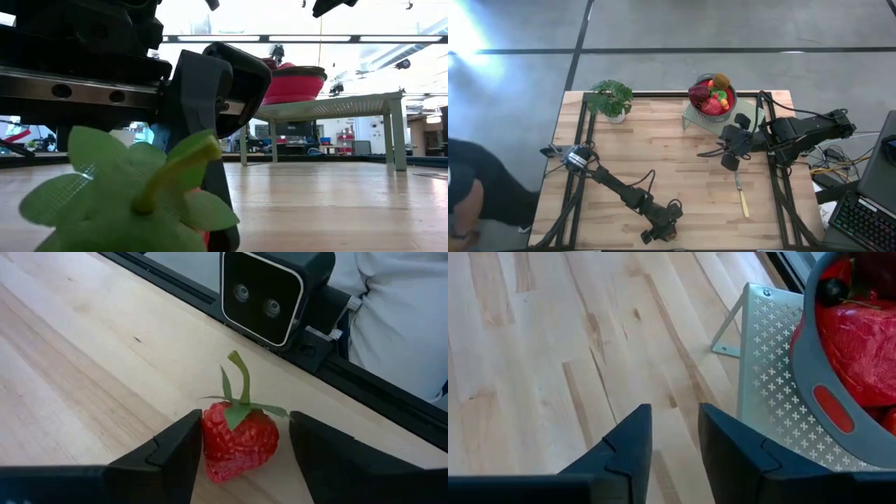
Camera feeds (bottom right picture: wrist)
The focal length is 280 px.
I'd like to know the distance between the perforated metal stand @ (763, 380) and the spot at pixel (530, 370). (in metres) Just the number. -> 0.292
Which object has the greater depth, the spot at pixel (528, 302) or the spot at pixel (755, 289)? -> spot at pixel (528, 302)
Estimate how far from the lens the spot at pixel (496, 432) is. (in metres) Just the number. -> 0.333
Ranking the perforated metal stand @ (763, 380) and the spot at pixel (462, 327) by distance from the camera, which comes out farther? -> spot at pixel (462, 327)
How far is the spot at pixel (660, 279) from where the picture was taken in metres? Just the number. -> 0.459
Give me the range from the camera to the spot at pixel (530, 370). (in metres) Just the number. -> 0.366
